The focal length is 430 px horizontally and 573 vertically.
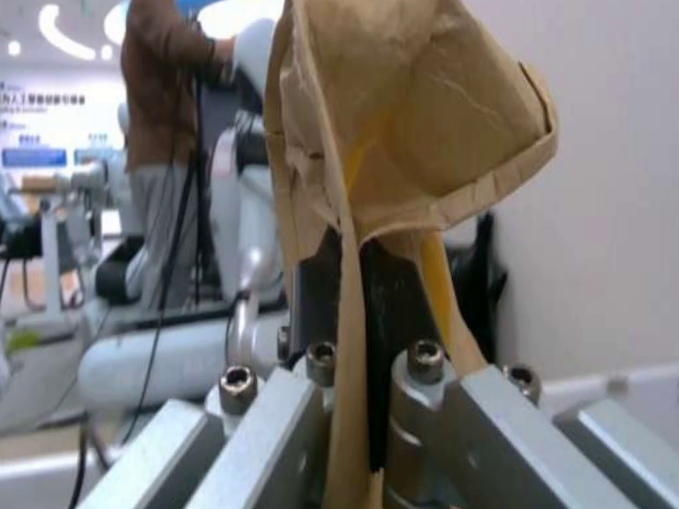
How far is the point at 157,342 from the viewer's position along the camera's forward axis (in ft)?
3.43

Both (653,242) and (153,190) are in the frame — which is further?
(153,190)

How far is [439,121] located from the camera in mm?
132

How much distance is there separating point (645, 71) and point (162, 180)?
146.4 centimetres

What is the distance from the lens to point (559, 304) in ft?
3.75

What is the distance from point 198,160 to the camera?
1.65 meters

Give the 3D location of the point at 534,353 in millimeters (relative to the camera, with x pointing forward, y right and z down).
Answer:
(1236, 543, 206)

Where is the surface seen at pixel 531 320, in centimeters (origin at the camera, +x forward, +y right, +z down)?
(124.5, 53.7, 13.9)

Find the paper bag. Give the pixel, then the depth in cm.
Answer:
(390,110), 13.1 cm

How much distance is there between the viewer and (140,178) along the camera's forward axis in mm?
1592

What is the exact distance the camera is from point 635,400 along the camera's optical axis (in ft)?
2.63

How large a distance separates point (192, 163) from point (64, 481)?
1.25 metres

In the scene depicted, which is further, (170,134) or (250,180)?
(170,134)

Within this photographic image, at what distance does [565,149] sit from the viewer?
1.05 m

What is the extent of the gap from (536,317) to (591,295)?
0.19 meters

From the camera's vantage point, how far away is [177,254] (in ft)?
5.29

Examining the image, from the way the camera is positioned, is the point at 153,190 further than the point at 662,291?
Yes
